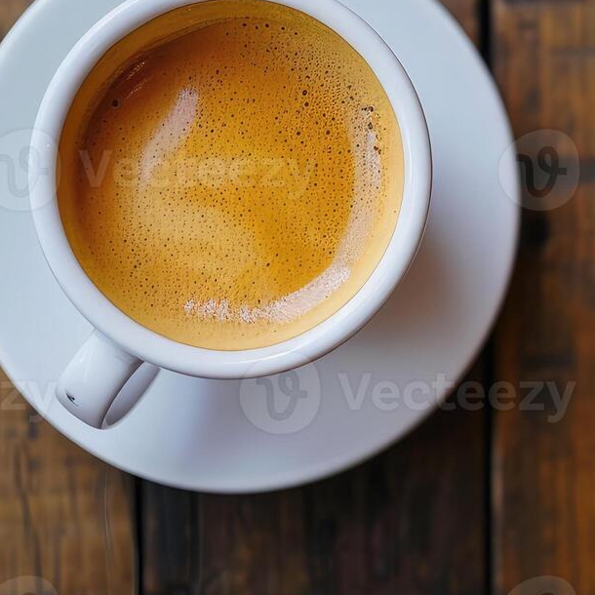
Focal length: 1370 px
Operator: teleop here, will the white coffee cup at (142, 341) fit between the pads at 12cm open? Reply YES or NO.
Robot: YES
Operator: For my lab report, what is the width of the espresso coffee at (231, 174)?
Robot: 7.9cm
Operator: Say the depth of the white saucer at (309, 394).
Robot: 32.8cm
